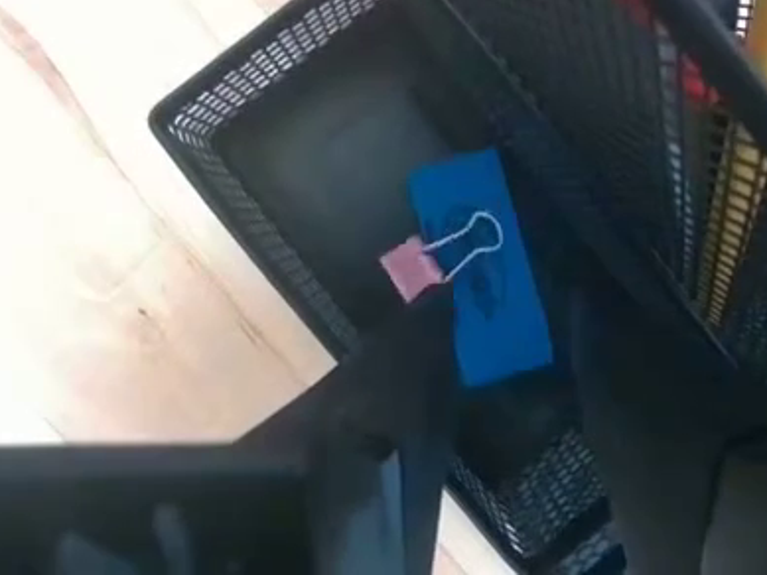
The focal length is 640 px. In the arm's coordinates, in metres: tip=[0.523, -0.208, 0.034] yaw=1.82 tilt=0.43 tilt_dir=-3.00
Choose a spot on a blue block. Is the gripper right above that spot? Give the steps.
Blue block: at (486, 268)
Spot straight below the gripper: (497, 318)
Error right in the picture ~ -0.002 m
Error up in the picture ~ 0.011 m
Picture right, in the arm's axes = (cos(yaw), sin(yaw)) = (cos(1.82), sin(1.82)) = (-0.247, 0.969)
Picture up, in the arm's axes = (-sin(yaw), cos(yaw)) = (-0.969, -0.247)
Move = error right * picture right + error up * picture up = -0.002 * (-0.247, 0.969) + 0.011 * (-0.969, -0.247) = (-0.010, -0.005) m
New position = tip + move = (0.523, -0.208) + (-0.010, -0.005) = (0.513, -0.213) m
Distance to move = sqrt((-0.010)**2 + (-0.005)**2) = 0.011 m
Lined up (within 0.02 m)? 0.011 < 0.02, so yes
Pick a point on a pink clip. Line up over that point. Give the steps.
Pink clip: at (411, 268)
Spot straight below the gripper: (497, 318)
Error right in the picture ~ -0.018 m
Error up in the picture ~ 0.011 m
Picture right, in the arm's axes = (cos(yaw), sin(yaw)) = (cos(1.82), sin(1.82)) = (-0.247, 0.969)
Picture up, in the arm's axes = (-sin(yaw), cos(yaw)) = (-0.969, -0.247)
Move = error right * picture right + error up * picture up = -0.018 * (-0.247, 0.969) + 0.011 * (-0.969, -0.247) = (-0.006, -0.020) m
New position = tip + move = (0.523, -0.208) + (-0.006, -0.020) = (0.517, -0.228) m
Distance to move = sqrt((-0.006)**2 + (-0.020)**2) = 0.021 m
Lined up already (within 0.02 m)? 0.021 >= 0.02, so no
